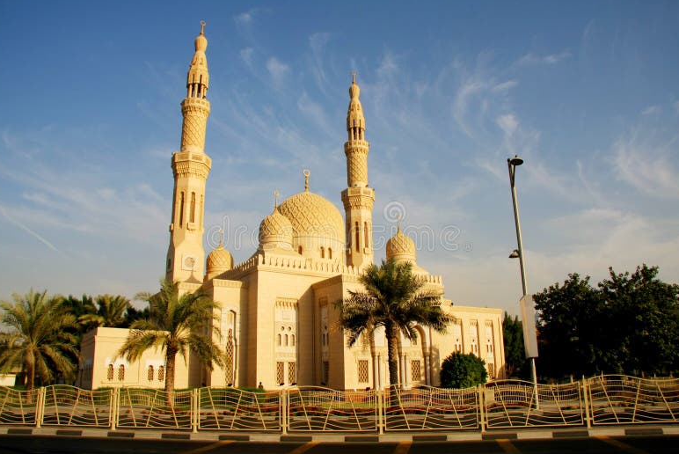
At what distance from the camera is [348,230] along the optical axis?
3669 centimetres

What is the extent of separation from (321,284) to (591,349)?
1339 cm

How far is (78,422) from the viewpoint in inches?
595

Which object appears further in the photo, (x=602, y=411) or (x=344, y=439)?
(x=602, y=411)

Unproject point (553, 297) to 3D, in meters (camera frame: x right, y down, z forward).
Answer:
(10.39, 3.44, 26.82)

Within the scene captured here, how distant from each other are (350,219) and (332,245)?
206cm

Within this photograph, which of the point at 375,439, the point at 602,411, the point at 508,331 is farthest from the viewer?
the point at 508,331

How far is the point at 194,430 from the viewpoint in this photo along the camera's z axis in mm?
13038

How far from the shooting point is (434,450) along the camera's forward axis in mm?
10357

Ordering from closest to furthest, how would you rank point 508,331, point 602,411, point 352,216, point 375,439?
point 375,439, point 602,411, point 352,216, point 508,331

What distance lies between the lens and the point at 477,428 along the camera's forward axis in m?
12.7

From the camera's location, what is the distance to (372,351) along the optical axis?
981 inches

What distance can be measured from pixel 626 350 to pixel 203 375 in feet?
65.3

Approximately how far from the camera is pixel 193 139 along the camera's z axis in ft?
111

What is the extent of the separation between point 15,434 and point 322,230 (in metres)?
24.0

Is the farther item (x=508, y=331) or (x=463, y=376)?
(x=508, y=331)

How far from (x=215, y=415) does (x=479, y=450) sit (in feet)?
21.0

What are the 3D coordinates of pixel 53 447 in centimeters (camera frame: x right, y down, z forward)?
(-569, 438, 1099)

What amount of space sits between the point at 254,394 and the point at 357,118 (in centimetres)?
2795

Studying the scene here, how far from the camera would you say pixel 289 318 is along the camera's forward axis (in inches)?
1153

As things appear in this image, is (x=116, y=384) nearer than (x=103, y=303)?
Yes

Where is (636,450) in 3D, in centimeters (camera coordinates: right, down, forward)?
(500, 376, 932)

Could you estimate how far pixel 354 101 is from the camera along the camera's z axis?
3957cm
